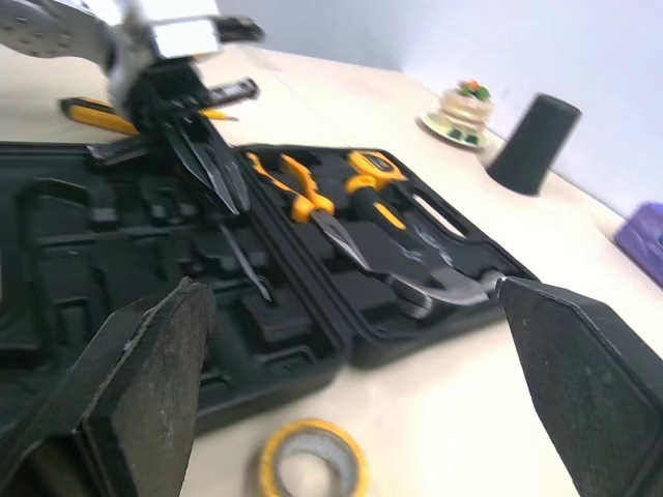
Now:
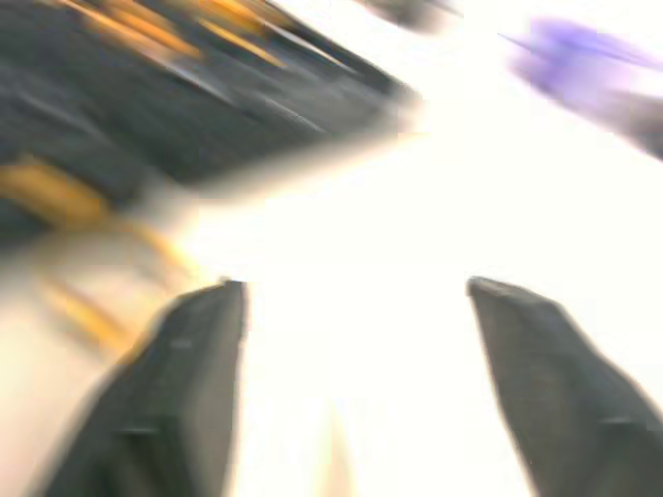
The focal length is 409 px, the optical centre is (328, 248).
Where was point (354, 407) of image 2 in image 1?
out of view
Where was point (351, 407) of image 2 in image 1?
out of view
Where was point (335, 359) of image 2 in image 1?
out of view
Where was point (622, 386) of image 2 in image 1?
on the gripper
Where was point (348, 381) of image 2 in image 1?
out of view
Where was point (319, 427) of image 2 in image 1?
out of view
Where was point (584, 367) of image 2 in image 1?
on the gripper
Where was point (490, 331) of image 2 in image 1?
on the gripper
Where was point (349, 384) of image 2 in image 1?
out of view
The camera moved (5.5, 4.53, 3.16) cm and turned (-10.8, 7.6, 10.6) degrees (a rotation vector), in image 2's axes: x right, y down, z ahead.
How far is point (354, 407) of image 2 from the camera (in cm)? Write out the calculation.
Same point in image 1: out of view, so can't triangulate
Estimated depth ≈ 14.8 cm
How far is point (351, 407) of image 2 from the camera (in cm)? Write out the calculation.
Same point in image 1: out of view, so can't triangulate
Estimated depth ≈ 14.8 cm
